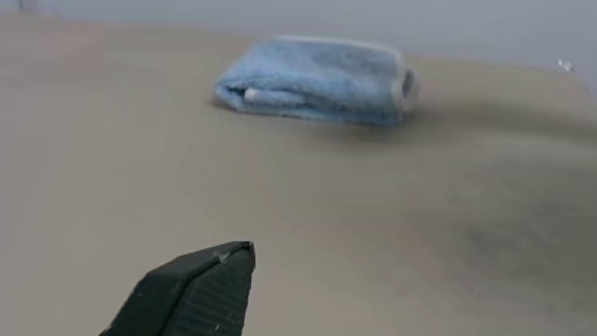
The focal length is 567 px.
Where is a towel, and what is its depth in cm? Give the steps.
Position in the image: (313, 82)
Edge pixels: (226, 69), (416, 89)
Size in the image = √((416 − 226)² + (89 − 69)²) = 191 px
Actual size ≈ 15.6 cm
Distance from the camera = focal length × actual size / size in the image = 567 × 15.6 / 191 = 46.3 cm
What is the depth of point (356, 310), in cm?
25.6
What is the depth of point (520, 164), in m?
0.42
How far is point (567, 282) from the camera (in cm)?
29.2
